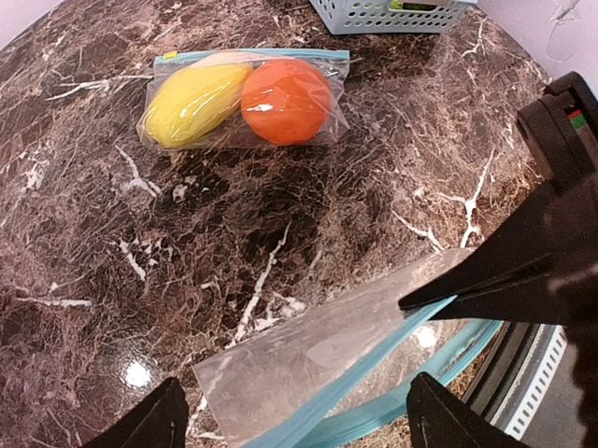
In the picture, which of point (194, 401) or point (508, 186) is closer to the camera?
point (194, 401)

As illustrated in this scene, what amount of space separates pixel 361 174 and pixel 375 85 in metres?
0.116

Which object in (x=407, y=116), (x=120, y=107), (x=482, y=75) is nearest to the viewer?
(x=120, y=107)

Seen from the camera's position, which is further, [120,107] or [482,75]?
[482,75]

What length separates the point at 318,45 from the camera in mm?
329

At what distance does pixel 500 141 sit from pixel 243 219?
1.095 feet

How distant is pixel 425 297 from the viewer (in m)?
0.116

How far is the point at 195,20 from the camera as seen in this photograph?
315 millimetres

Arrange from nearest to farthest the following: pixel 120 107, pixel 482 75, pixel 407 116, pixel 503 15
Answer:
pixel 120 107
pixel 407 116
pixel 482 75
pixel 503 15

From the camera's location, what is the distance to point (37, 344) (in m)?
0.208

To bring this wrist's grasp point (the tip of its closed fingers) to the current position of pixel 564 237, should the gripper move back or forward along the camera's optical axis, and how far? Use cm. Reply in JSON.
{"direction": "back", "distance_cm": 2.2}

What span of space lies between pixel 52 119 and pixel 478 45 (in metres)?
0.590

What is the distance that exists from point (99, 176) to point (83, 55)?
17.0 cm

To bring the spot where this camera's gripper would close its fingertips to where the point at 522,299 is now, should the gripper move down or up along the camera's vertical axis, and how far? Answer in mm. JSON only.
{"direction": "up", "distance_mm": 30}

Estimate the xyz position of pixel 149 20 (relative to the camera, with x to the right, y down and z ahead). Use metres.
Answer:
(-0.170, -0.248, 0.307)

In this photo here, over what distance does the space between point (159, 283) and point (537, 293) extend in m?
0.247

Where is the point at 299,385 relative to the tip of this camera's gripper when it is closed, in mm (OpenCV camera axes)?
(4, 76, 146)

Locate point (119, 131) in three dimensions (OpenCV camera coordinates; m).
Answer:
(-0.164, -0.090, 0.267)

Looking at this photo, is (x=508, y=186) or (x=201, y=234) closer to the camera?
(x=201, y=234)

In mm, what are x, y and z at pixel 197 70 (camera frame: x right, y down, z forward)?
(-76, -126, 233)

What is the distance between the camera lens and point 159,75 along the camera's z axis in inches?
11.07

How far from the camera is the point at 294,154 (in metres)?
0.288

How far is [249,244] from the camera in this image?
0.262 metres

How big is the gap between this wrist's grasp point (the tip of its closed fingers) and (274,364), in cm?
16.0

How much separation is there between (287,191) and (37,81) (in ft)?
1.061

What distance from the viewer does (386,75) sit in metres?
0.333

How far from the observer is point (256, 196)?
27.2cm
